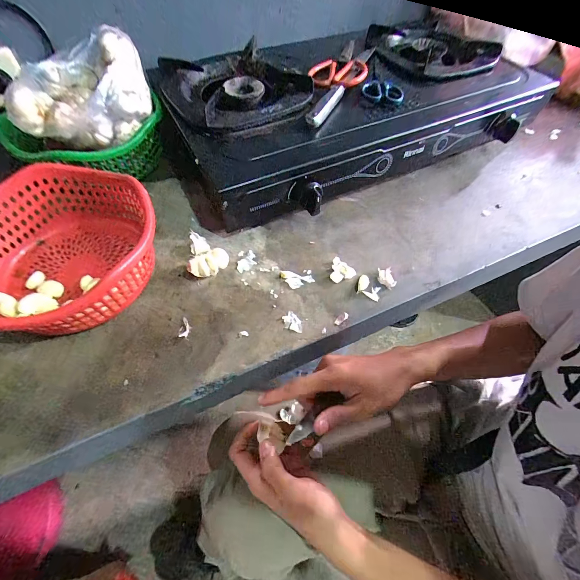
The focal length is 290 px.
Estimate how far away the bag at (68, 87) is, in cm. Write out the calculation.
Endpoints: (9, 121), (139, 56)
Physical span: about 20.5 cm
Span in pixels = sqrt((139 - 9)^2 + (121 - 56)^2) = 145 px
Distance = focal length * physical span / span in pixels = 290 * 20.5 / 145 = 41.0 cm
